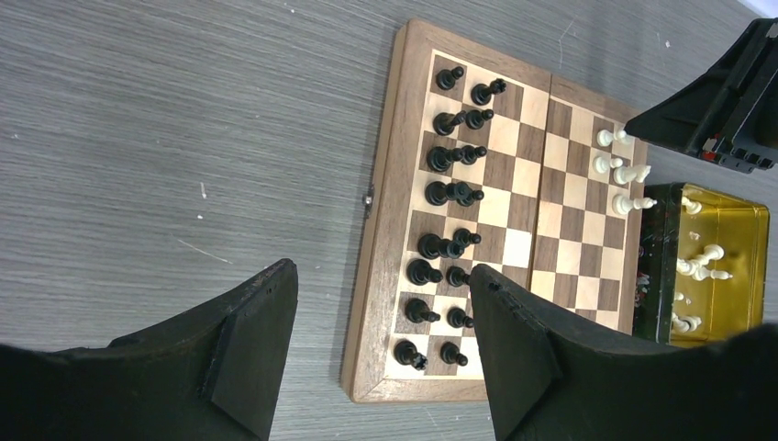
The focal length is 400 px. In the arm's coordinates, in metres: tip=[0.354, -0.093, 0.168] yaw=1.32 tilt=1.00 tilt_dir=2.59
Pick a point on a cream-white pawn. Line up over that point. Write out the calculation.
Cream-white pawn: at (625, 204)
Where the gripper would land: (297, 260)
Gap right in the image ≈ 0.309 m
Gap up in the image ≈ 0.050 m
Image right, in the arm's axes = (cos(yaw), sin(yaw)) = (cos(1.32), sin(1.32)) = (0.248, 0.969)
Image up, in the arm's axes = (-sin(yaw), cos(yaw)) = (-0.969, 0.248)
Move = gap right * image right + gap up * image up = 0.309 * (0.248, 0.969) + 0.050 * (-0.969, 0.248) = (0.028, 0.312) m
Target = tip + move = (0.354, -0.093) + (0.028, 0.312) = (0.382, 0.219) m
Length of the move = sqrt(0.028^2 + 0.312^2) = 0.313 m
Lined up before the move (within 0.02 m)? 0.313 >= 0.02, so no
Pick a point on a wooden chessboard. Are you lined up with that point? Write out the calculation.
Wooden chessboard: at (560, 243)
Where the gripper would land: (297, 260)
Gap right in the image ≈ 0.229 m
Gap up in the image ≈ 0.011 m
Image right, in the arm's axes = (cos(yaw), sin(yaw)) = (cos(1.32), sin(1.32)) = (0.248, 0.969)
Image up, in the arm's axes = (-sin(yaw), cos(yaw)) = (-0.969, 0.248)
Move = gap right * image right + gap up * image up = 0.229 * (0.248, 0.969) + 0.011 * (-0.969, 0.248) = (0.046, 0.225) m
Target = tip + move = (0.354, -0.093) + (0.046, 0.225) = (0.400, 0.132) m
Length of the move = sqrt(0.046^2 + 0.225^2) = 0.230 m
Lined up (within 0.02 m)? 0.230 >= 0.02, so no
